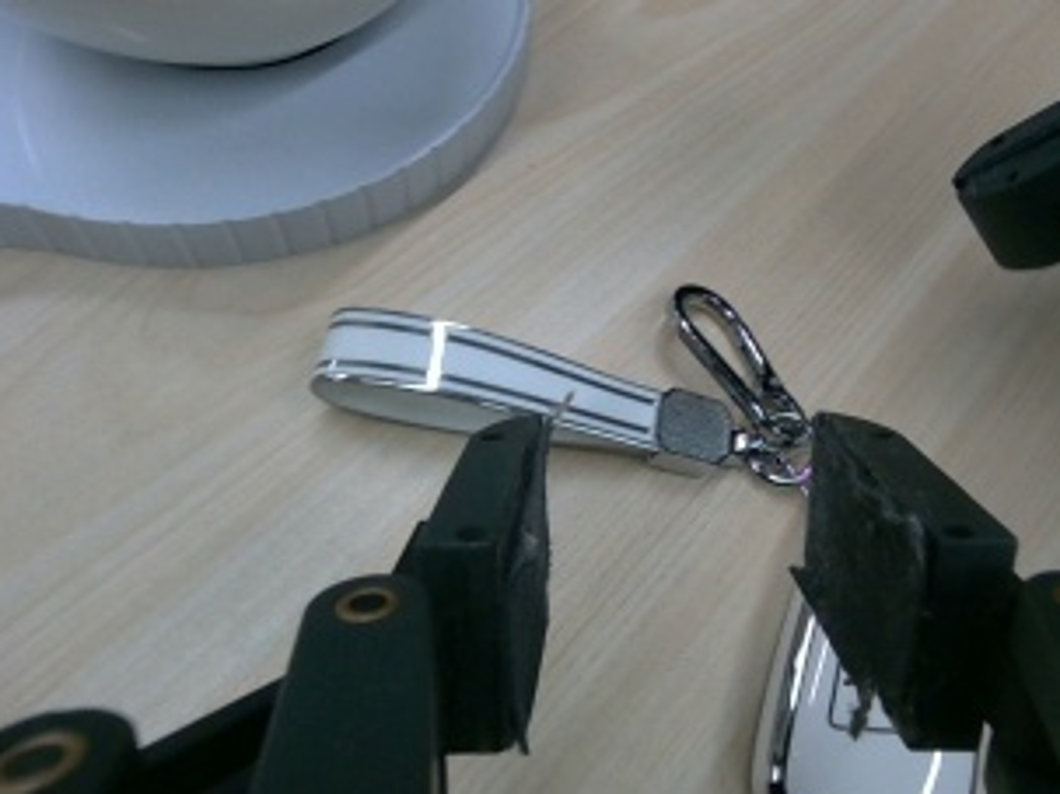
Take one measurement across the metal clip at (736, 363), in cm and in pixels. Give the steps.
Real span ~ 5.4 cm
Edge pixels: (698, 287), (797, 484)
Apparent span = sqrt((797 - 698)**2 + (484 - 287)**2) = 220 px
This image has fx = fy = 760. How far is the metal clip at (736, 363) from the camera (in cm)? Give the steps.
Distance from the camera = focal length * real span / apparent span = 760 * 5.4 / 220 = 18.7 cm
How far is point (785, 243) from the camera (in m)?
0.205
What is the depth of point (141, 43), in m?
0.149
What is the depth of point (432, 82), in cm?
18.9
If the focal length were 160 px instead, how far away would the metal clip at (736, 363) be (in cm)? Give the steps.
Distance from the camera = focal length * real span / apparent span = 160 * 5.4 / 220 = 3.9 cm
